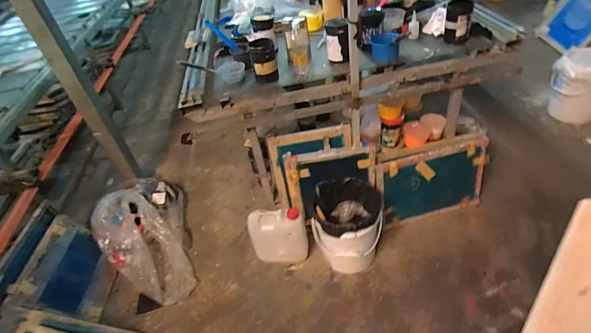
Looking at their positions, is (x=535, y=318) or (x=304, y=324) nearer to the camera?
(x=535, y=318)

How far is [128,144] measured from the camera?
2.251m

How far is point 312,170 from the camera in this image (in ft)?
5.469

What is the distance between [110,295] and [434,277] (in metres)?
1.532

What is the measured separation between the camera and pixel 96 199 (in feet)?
6.705

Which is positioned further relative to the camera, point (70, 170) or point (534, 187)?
point (70, 170)

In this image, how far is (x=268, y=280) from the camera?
66.98 inches

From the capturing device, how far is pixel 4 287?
1.319m

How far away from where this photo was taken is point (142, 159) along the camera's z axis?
8.144 feet

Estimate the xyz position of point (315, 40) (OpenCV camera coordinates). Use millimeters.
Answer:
(97, -602, 1690)

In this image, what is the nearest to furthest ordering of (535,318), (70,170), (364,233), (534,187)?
(535,318) < (364,233) < (534,187) < (70,170)

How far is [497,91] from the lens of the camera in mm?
2515

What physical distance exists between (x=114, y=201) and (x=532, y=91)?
2.742 m

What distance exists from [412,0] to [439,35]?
33.6cm

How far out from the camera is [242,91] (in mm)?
1496

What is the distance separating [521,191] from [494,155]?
270 mm

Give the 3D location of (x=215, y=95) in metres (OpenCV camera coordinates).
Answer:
(-0.338, -0.302, 1.497)

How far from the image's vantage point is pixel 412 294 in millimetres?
1570

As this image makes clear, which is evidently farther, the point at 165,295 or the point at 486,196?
the point at 486,196

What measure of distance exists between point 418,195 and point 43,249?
5.858 feet

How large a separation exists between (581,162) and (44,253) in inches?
106.87

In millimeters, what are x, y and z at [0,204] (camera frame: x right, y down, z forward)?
(-1566, 203, 1877)

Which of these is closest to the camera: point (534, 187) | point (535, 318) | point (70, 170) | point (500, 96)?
point (535, 318)
